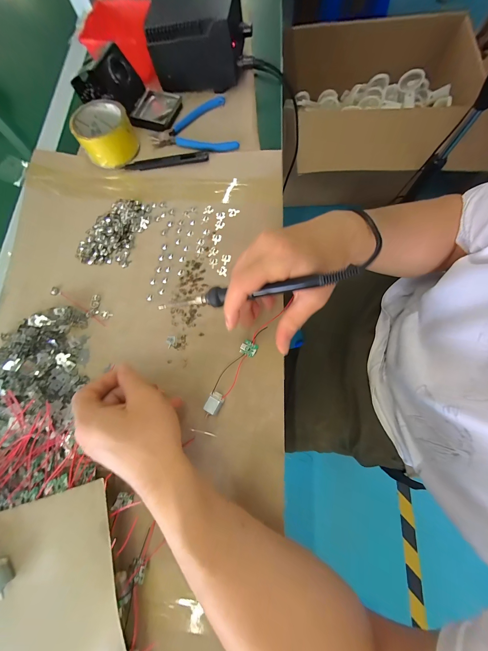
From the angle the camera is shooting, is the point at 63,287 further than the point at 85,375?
Yes

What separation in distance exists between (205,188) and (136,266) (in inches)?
6.45

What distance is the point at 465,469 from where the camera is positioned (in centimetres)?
24.1

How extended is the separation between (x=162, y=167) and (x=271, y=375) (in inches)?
14.64

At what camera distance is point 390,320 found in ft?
1.375

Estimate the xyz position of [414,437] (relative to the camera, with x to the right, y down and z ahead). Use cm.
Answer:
(22.3, 14.6, 31.1)

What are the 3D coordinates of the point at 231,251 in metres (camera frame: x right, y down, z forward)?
(-0.017, -0.106, 0.340)

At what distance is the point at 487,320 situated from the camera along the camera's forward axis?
0.246 metres

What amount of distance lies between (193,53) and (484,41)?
2.074m

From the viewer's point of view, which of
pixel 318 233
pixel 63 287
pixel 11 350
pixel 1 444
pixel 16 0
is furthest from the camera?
pixel 16 0

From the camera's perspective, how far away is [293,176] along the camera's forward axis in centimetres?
103.3

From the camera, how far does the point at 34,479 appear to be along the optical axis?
0.256 meters

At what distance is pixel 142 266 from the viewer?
345 millimetres

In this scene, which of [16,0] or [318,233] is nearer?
[318,233]

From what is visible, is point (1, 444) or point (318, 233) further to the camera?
point (1, 444)

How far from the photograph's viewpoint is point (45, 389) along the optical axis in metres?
0.286

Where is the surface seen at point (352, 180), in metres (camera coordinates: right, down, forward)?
(0.476, -0.635, 1.042)

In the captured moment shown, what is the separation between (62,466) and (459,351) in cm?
46.5

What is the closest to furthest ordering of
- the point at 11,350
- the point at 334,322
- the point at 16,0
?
the point at 11,350, the point at 334,322, the point at 16,0

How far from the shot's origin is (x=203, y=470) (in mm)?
268

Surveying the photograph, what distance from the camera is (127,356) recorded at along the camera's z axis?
1.019ft

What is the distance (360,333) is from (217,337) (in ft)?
0.872

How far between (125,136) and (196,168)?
0.115 metres
